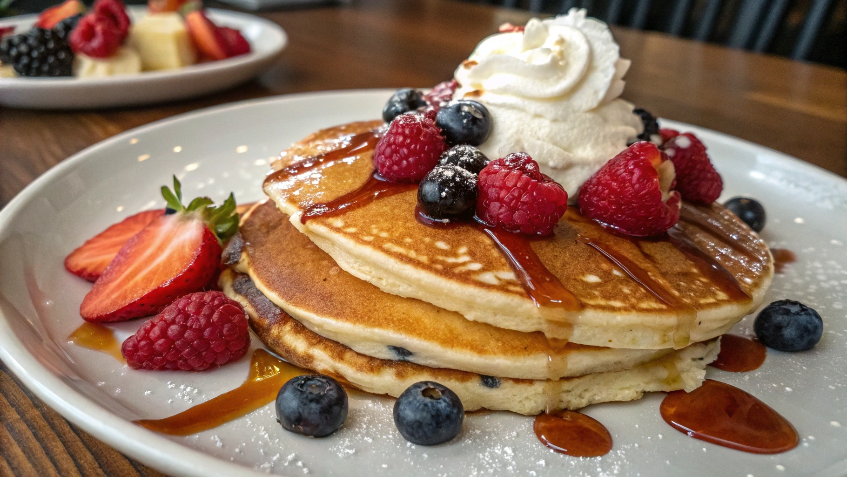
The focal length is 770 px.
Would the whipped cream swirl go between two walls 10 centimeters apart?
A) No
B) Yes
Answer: B) Yes
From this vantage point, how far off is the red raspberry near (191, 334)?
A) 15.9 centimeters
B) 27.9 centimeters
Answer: A) 15.9 centimeters
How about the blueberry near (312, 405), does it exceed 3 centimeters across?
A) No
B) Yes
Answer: A) No
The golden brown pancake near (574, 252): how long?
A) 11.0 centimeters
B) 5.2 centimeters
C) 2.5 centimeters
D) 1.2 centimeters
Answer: A) 11.0 centimeters
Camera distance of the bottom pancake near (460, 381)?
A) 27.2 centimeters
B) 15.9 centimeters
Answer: B) 15.9 centimeters
